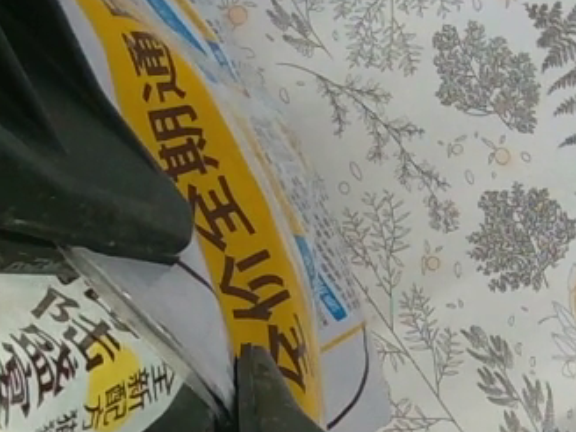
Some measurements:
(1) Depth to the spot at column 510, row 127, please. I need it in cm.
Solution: About 43.3 cm
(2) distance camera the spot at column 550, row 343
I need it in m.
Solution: About 0.417 m
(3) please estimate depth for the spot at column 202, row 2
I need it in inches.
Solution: About 16.4 in
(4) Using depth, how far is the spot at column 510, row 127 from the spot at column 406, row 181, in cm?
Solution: About 6.8 cm
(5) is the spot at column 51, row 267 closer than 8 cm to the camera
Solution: No
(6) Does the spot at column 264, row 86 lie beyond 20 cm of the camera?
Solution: Yes
